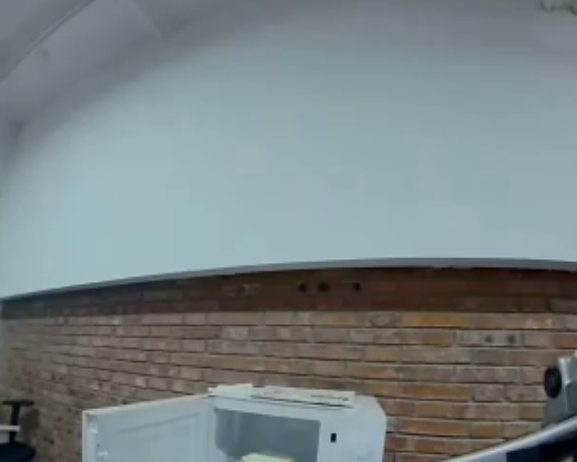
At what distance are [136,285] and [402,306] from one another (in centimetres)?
113.1

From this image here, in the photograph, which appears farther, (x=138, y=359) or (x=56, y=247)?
(x=56, y=247)

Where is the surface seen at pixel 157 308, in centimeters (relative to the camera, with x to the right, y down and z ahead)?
(-57.3, 32.4, 115.9)

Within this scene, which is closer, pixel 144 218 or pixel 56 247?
pixel 144 218

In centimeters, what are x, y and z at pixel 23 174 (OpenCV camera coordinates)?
(-192.5, -59.7, 171.1)

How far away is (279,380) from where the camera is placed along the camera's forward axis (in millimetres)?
941

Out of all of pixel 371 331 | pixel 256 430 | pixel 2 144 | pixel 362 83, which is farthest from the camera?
pixel 2 144

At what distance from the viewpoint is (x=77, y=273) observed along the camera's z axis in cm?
118.5

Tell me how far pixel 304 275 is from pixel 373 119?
613 mm

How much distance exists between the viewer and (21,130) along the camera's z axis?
79.18 inches

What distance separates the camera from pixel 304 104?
1188 mm

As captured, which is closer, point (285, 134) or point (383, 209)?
point (383, 209)

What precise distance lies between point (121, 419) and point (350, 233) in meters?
0.819

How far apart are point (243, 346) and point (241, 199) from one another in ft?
1.810

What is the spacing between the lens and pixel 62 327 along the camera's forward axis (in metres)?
1.262

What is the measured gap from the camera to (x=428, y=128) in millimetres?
1038

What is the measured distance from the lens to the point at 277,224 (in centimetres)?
102.2

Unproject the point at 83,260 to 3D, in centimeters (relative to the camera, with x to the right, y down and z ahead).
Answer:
(-99.8, 8.9, 120.7)

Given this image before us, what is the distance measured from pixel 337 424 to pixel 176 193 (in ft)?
3.405

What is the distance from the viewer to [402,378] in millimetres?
873

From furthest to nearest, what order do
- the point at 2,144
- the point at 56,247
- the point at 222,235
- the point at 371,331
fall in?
the point at 2,144
the point at 56,247
the point at 222,235
the point at 371,331

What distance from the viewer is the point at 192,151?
1.244 m

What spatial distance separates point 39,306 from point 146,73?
1.608m
